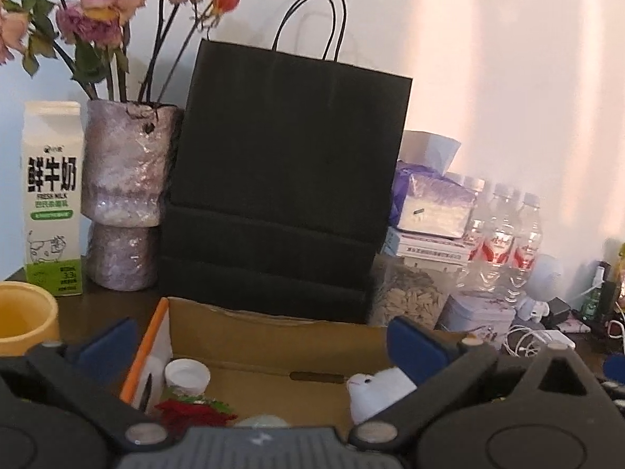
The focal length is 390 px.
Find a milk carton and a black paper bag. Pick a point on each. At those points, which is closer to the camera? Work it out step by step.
Milk carton: at (52, 208), depth ≈ 40.7 cm
Black paper bag: at (286, 187), depth ≈ 45.4 cm
Depths: 40.7 < 45.4
Closer to the camera: milk carton
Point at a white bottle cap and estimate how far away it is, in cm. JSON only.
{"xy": [187, 376], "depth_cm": 33.2}
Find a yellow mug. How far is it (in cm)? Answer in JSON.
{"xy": [2, 318], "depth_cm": 29.6}
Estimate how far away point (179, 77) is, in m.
0.506
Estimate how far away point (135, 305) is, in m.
0.467
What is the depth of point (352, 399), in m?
0.318
